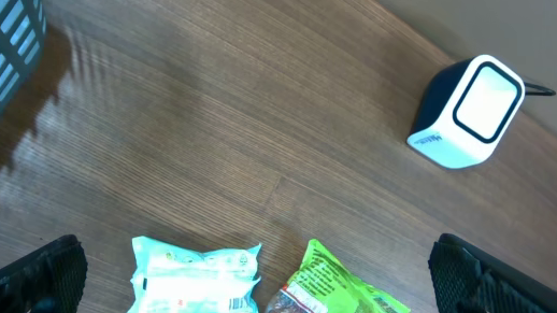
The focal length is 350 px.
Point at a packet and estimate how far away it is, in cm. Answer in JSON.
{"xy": [193, 285], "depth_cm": 31.2}
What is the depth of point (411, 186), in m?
0.45
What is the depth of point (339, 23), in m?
0.46
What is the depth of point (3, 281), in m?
0.07
